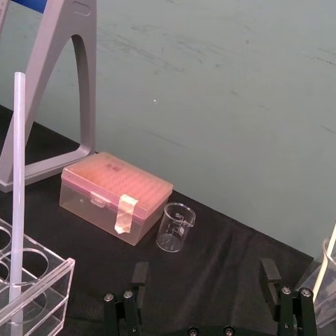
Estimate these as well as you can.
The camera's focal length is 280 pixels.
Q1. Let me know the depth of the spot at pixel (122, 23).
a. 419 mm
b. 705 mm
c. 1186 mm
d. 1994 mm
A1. b.

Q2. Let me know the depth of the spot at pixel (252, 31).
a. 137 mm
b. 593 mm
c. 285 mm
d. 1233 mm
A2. b.

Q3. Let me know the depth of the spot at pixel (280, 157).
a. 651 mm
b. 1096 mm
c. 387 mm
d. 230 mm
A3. a.

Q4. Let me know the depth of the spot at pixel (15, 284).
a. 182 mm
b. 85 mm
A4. a.

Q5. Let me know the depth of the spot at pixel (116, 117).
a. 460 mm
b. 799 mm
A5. b.

